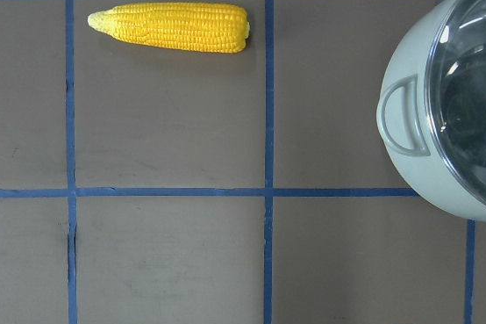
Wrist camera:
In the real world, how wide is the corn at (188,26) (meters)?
0.048m
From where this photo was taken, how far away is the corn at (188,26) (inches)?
17.3in
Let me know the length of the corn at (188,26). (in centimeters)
18.3cm
